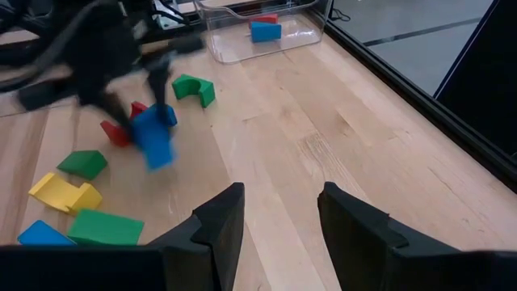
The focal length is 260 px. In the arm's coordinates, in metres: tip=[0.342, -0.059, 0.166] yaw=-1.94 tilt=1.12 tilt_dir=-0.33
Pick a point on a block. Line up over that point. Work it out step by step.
Block: at (152, 139)
Spot straight below the gripper: below the image
Gap right in the image ~ -0.138 m
Gap up in the image ~ 0.141 m
Image right, in the arm's axes = (cos(yaw), sin(yaw)) = (cos(-1.94), sin(-1.94)) = (-0.361, -0.933)
Image up, in the arm's axes = (-sin(yaw), cos(yaw)) = (0.933, -0.361)
Move = gap right * image right + gap up * image up = -0.138 * (-0.361, -0.933) + 0.141 * (0.933, -0.361) = (0.181, 0.078) m
New position = tip + move = (0.342, -0.059) + (0.181, 0.078) = (0.523, 0.019) m
Length of the move = sqrt(0.181**2 + 0.078**2) = 0.197 m
Lined up before the move (within 0.02 m)? 0.197 >= 0.02, so no
